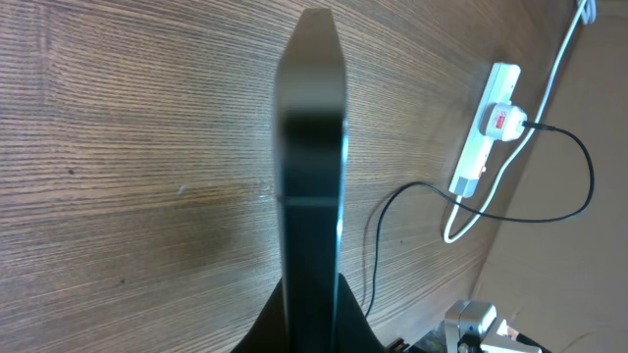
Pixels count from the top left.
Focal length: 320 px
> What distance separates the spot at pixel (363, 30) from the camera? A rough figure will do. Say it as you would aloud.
two hundred sixty-six millimetres
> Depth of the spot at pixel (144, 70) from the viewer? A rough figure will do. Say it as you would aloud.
one hundred seventy millimetres
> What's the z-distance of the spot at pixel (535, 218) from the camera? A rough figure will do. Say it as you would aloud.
seven hundred eighty-one millimetres
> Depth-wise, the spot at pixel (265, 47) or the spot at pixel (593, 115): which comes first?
the spot at pixel (265, 47)
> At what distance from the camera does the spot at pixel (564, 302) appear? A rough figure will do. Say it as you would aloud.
seven hundred forty-seven millimetres
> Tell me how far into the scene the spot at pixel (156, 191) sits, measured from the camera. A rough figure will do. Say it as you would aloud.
one hundred ninety-eight millimetres
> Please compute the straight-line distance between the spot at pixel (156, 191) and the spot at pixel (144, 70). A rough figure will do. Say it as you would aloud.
seventy-two millimetres
